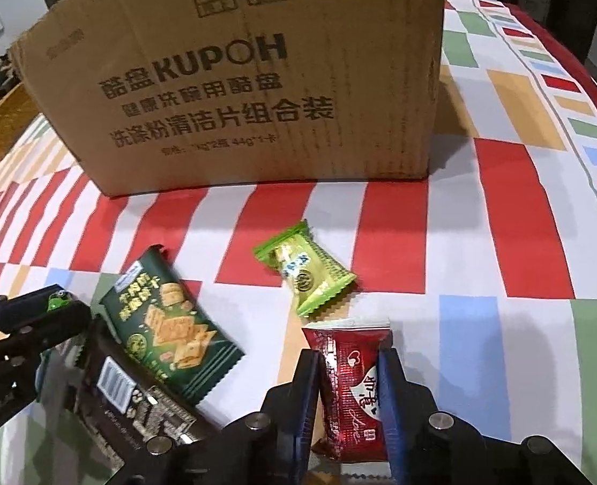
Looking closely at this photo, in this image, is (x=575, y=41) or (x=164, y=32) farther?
(x=575, y=41)

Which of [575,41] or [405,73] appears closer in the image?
[405,73]

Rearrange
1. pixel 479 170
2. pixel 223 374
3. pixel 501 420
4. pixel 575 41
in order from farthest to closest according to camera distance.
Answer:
1. pixel 575 41
2. pixel 479 170
3. pixel 223 374
4. pixel 501 420

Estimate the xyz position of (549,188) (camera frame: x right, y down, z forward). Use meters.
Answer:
(0.150, -0.037, 0.158)

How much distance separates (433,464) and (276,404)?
4.5 cm

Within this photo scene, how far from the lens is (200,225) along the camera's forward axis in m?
0.193

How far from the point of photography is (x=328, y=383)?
104 millimetres

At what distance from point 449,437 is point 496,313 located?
88 millimetres

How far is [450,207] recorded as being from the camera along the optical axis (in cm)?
16.4

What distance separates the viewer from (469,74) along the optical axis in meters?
0.239

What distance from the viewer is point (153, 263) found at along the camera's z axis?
16.9cm

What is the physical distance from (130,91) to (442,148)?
185mm

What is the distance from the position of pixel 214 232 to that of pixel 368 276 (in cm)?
9.1

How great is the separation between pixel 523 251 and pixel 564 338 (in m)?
0.050

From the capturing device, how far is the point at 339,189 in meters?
0.185

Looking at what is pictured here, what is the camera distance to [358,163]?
0.172 m

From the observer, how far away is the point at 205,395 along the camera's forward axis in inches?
5.36

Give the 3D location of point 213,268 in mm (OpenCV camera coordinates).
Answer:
(-46, 13, 174)

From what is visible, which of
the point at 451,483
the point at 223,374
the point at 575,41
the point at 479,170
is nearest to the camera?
the point at 451,483

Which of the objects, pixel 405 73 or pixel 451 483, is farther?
pixel 405 73

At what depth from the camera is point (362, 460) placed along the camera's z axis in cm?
9.1

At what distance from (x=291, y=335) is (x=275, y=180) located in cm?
9.4

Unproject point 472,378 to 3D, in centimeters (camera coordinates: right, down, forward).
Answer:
(7.1, 5.6, 11.5)
